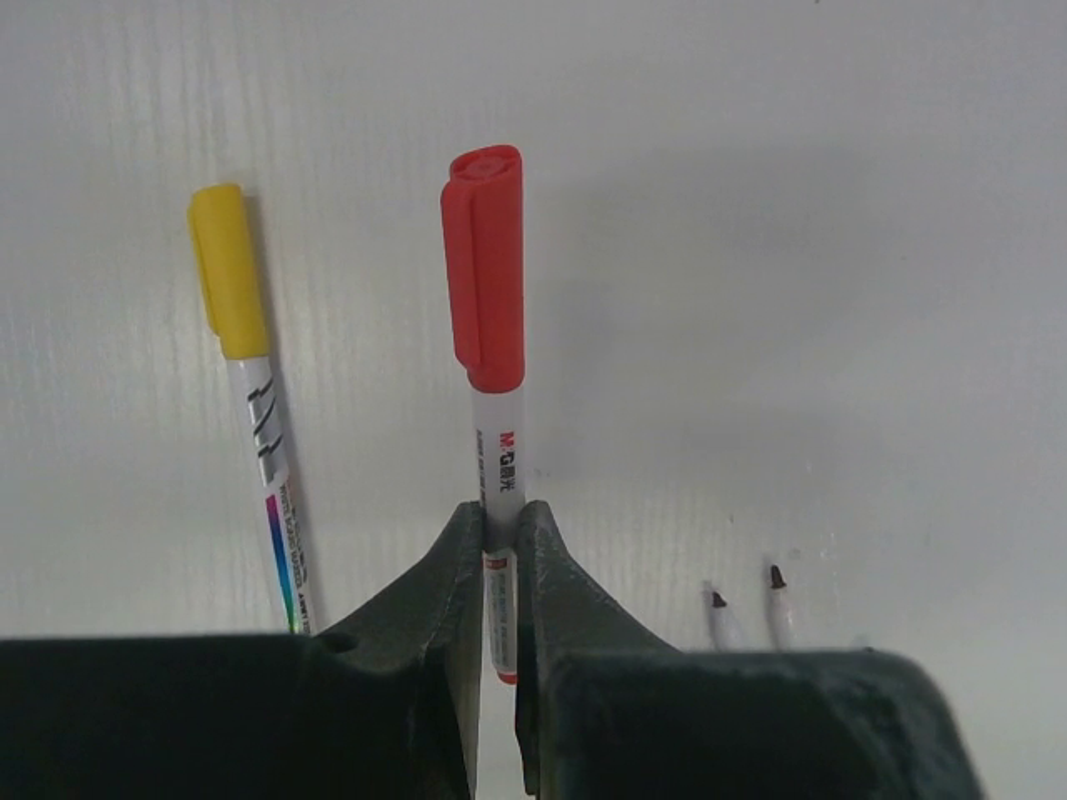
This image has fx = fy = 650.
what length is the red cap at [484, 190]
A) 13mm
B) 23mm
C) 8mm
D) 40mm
D) 40mm
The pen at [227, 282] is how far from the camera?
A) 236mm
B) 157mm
B) 157mm
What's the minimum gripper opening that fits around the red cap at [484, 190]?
12mm.
